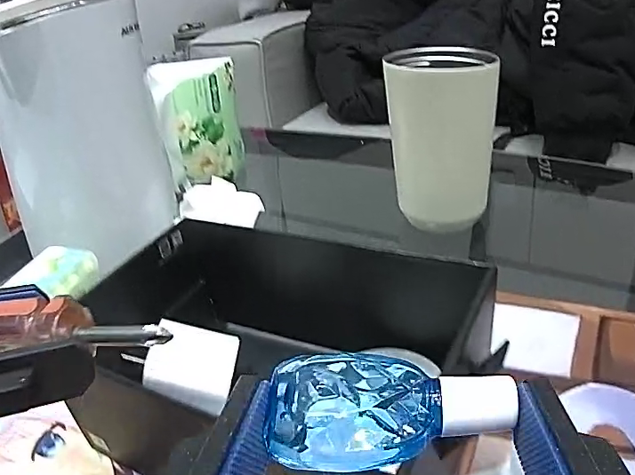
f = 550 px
Is the beige cup too wide to fit in a gripper that opens to 3 cm?
[A] No
[B] Yes
B
Starting at the blue bottle in the picture, would you move down or up to reach the beige cup?
[A] down
[B] up
B
Thinking about the black box at (291, 296), would the blue bottle need to go farther away from the camera or closer to the camera to end up in the same spot?
[A] closer
[B] farther
B
